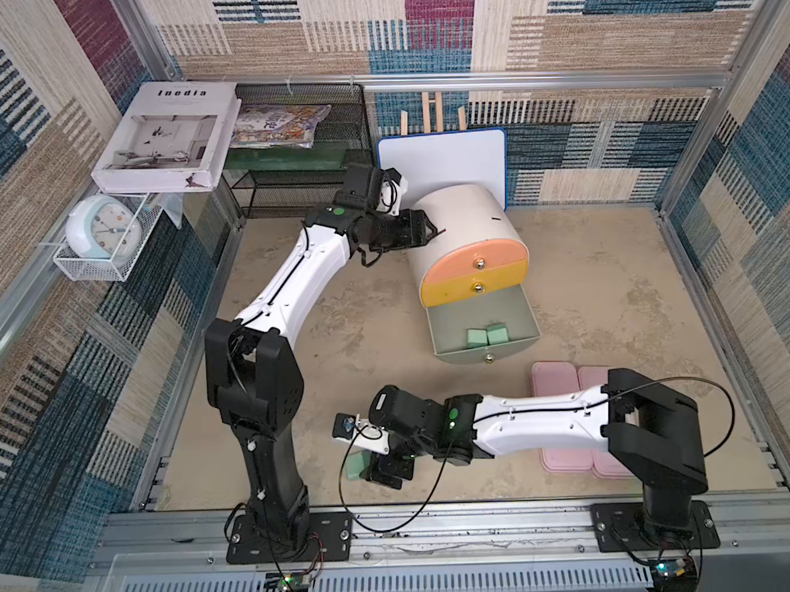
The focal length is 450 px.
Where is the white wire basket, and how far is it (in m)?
(106, 233), 0.666 m
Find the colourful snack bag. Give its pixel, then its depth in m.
(283, 125), 0.853 m
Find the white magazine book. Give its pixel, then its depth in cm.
(172, 136), 76.4 cm
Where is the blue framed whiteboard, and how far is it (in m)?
(477, 158), 1.069 m
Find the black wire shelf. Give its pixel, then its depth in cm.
(294, 148), 83.1 cm
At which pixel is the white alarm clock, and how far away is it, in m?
(98, 226), 0.658 m
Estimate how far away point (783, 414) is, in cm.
87.0
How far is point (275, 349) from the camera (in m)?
0.481
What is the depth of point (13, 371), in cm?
60.6
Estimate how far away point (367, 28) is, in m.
0.884
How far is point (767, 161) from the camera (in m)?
0.891
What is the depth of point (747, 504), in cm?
79.1
